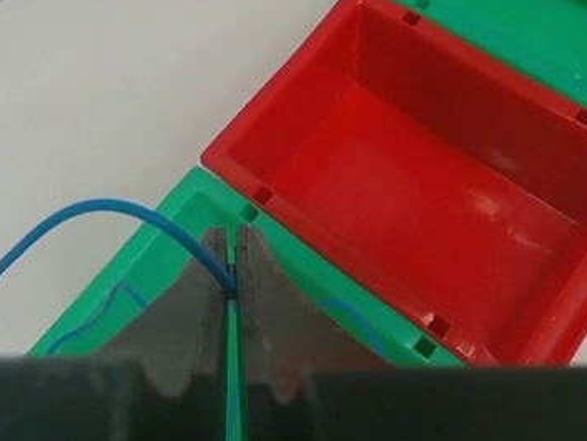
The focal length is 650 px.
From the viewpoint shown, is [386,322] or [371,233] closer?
[386,322]

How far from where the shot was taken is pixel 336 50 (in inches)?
12.71

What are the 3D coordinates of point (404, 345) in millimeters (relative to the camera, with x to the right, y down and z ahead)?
(42, 48, 259)

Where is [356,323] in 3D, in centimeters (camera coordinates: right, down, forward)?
(2.5, 4.1, 26.7)

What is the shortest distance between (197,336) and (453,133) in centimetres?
29.1

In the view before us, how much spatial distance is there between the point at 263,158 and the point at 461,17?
0.115 m

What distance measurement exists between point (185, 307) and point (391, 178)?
0.273 meters

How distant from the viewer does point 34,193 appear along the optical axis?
0.368 m

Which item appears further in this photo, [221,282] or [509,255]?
[509,255]

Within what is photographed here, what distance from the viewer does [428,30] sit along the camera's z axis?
11.84 inches

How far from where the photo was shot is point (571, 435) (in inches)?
1.31

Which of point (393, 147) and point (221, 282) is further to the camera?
point (393, 147)

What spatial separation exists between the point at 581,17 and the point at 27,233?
345 millimetres

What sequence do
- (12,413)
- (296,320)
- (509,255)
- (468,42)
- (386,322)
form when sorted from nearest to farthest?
(12,413) < (296,320) < (386,322) < (468,42) < (509,255)

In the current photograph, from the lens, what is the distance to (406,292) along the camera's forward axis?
0.265 metres

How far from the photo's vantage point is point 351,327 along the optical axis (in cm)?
26.8

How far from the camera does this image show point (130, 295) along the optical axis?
0.286 meters

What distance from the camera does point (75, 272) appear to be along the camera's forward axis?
35.3 cm

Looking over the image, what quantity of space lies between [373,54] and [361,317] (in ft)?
0.479

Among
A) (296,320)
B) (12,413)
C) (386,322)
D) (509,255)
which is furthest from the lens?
(509,255)

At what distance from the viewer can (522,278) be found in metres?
0.340

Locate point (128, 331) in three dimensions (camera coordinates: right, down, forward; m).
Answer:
(-0.023, 0.015, 0.089)

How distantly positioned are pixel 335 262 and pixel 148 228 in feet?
0.266
